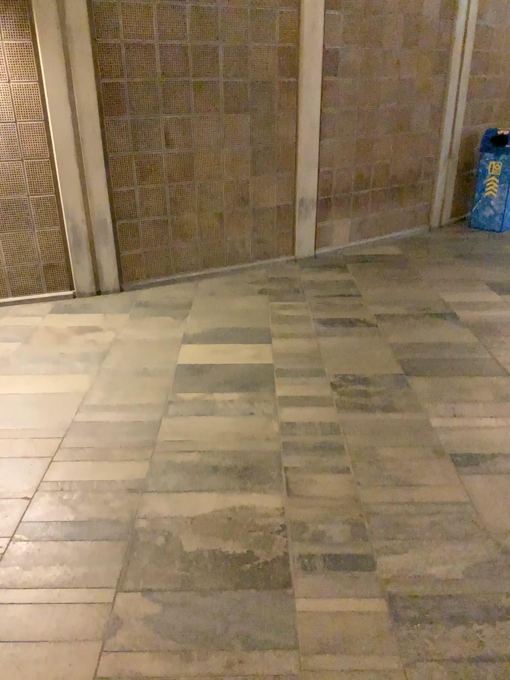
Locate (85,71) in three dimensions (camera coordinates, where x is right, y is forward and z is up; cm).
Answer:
(-118, 392, 182)

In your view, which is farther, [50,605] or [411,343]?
[411,343]

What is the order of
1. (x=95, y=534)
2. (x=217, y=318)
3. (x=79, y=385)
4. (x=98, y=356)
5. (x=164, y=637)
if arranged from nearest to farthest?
(x=164, y=637), (x=95, y=534), (x=79, y=385), (x=98, y=356), (x=217, y=318)

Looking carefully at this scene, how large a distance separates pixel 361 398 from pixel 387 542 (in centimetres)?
104

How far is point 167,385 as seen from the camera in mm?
3221

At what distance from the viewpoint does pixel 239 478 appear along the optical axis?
246cm

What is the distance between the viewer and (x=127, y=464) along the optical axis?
2.55 m

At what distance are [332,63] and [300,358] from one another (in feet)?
9.58

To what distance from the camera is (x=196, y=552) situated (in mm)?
2061

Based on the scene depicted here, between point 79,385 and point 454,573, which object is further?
point 79,385

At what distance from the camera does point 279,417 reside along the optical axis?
290 centimetres

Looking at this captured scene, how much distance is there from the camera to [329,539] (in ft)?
6.94

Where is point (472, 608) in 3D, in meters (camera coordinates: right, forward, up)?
(0.71, 1.84, -0.90)

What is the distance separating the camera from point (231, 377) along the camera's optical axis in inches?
130

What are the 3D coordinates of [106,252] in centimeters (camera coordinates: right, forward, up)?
(-117, 447, 64)

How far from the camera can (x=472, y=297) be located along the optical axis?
4352 mm

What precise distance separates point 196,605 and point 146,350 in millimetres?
2016

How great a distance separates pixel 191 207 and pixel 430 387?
2.57 m

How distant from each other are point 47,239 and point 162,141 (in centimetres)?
116

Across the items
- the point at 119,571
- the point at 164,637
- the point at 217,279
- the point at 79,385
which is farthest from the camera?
the point at 217,279

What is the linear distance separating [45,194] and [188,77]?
140 centimetres

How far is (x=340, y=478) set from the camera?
2445 mm

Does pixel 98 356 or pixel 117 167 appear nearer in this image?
pixel 98 356
